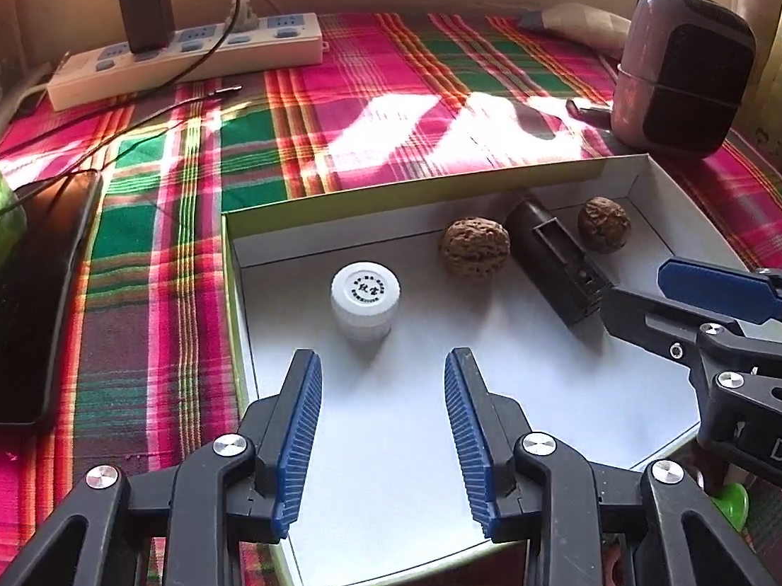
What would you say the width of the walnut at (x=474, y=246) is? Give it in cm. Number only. 3.1
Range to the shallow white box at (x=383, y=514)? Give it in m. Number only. 0.129
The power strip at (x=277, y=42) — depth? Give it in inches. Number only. 12.6
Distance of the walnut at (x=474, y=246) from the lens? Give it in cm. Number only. 18.1
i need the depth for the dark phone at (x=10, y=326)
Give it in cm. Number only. 15.2
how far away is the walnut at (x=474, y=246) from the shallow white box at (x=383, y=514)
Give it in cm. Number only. 11.2
